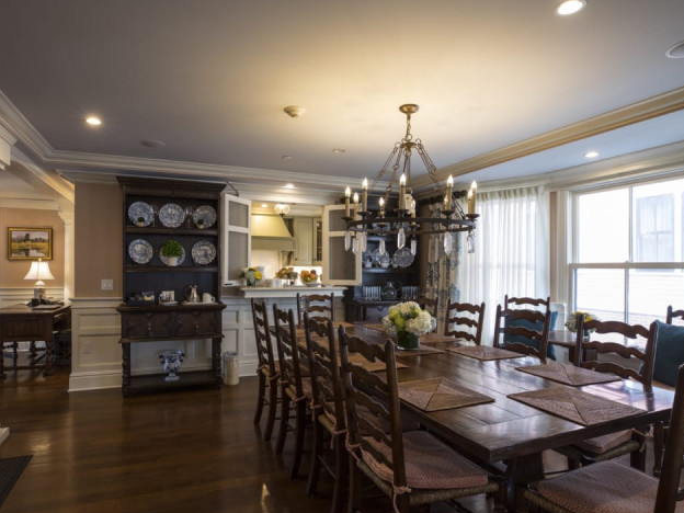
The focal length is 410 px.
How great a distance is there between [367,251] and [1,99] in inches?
167

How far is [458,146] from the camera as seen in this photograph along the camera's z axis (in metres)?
4.01

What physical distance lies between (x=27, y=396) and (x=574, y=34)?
5.59m

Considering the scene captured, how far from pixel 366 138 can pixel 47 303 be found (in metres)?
5.18

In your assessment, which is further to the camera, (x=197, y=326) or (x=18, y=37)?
(x=197, y=326)

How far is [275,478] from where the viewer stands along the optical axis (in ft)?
8.85

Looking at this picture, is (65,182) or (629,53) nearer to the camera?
(629,53)

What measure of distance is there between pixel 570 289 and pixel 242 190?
13.3ft

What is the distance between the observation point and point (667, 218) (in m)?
4.00

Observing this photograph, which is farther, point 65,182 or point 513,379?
point 65,182

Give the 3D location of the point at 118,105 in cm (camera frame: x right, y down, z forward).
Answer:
(-160, -108, 288)

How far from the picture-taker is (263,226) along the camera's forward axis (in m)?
6.93

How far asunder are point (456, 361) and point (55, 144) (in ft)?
13.0

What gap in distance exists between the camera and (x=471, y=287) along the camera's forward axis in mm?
5375

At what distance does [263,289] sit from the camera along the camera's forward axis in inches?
200

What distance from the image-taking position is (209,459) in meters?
2.91

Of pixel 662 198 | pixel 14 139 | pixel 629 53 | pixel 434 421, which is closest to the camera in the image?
pixel 434 421

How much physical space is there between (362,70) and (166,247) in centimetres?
321

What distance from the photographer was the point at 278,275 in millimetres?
5813

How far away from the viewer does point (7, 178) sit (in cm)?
509

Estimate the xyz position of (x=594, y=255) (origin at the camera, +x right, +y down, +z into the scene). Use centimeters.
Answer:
(266, 0, 456)

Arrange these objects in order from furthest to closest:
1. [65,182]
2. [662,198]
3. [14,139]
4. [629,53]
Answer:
[65,182], [662,198], [14,139], [629,53]

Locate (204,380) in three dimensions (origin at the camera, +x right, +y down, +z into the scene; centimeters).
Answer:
(-158, 143, 459)
